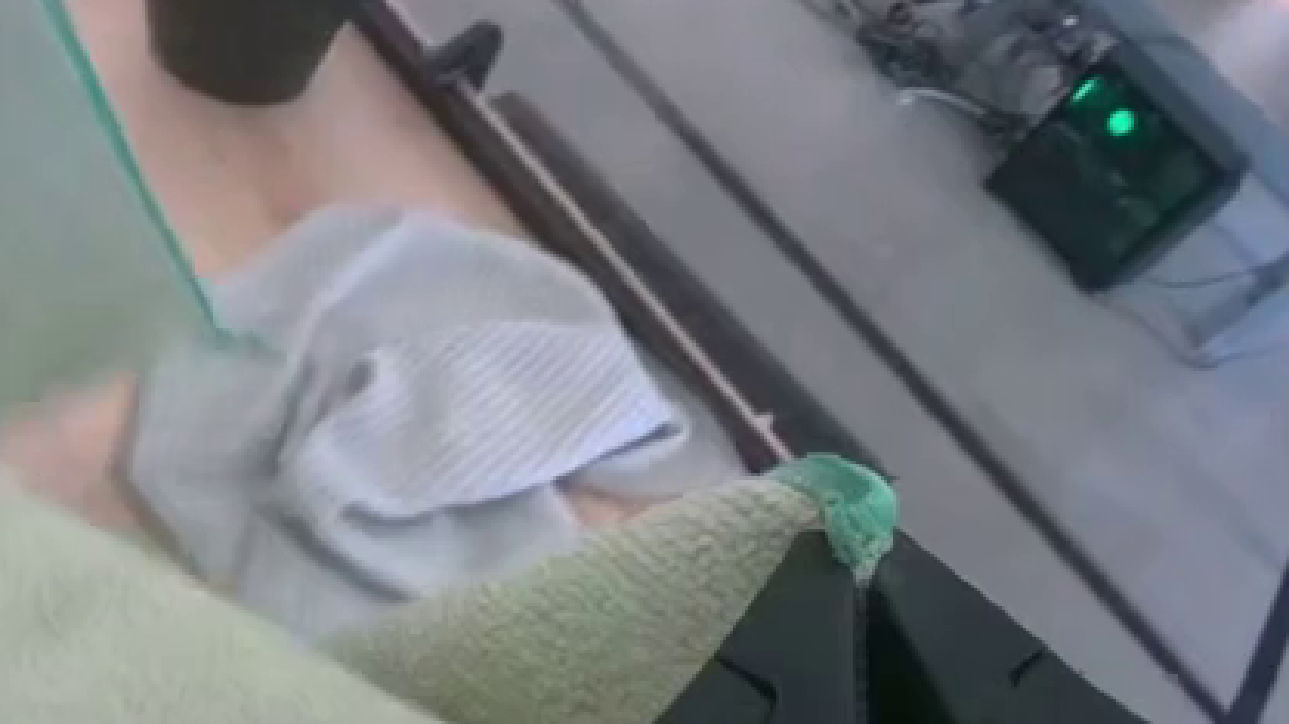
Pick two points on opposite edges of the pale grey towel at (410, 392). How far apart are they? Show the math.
True size ≈ 24.3 cm
Edges: (147, 503), (609, 309)
Size in pixels = √((609 - 147)² + (503 - 309)²) = 501 px
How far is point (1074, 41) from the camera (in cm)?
286.4
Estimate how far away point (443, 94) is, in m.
0.61
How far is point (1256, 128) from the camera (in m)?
2.55
